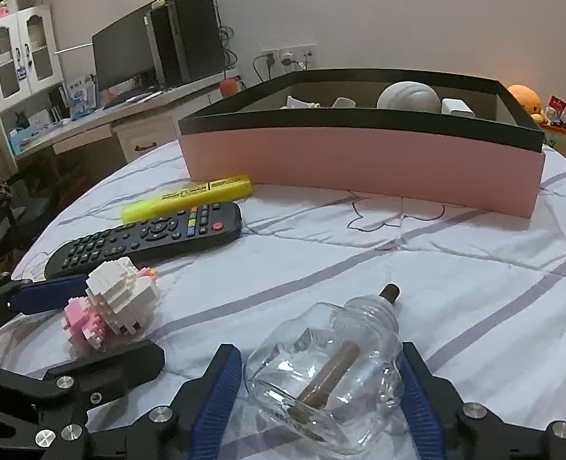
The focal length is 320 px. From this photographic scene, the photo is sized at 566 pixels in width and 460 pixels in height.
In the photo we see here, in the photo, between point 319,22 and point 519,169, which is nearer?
point 519,169

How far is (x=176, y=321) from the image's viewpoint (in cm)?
14.2

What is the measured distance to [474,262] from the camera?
13.9 cm

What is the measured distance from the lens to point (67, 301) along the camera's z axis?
159mm

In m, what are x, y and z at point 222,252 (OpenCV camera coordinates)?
(-0.035, 0.013, 0.184)

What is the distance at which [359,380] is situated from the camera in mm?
91

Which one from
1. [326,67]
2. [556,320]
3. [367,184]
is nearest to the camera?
[556,320]

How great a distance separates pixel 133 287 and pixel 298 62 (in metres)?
1.35

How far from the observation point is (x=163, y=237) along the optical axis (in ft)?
0.62

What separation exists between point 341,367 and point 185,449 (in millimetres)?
55

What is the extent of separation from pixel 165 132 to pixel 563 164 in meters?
1.11

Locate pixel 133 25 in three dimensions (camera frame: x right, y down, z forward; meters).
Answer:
(-0.752, -1.021, 1.228)

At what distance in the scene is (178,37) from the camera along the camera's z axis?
1.04 metres

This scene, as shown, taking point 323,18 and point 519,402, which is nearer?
point 519,402

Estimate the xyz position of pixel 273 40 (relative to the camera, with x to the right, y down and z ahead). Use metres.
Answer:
(-0.062, -0.837, 1.246)

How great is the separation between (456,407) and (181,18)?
136.7cm

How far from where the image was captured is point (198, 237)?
0.19m

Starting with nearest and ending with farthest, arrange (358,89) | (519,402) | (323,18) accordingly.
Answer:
(519,402), (358,89), (323,18)

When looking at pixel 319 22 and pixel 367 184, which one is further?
pixel 319 22

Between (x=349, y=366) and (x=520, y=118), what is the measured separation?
22.8 cm

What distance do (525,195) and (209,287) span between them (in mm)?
195

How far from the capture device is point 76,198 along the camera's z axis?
79.74 inches

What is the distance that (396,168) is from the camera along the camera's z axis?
0.20 metres
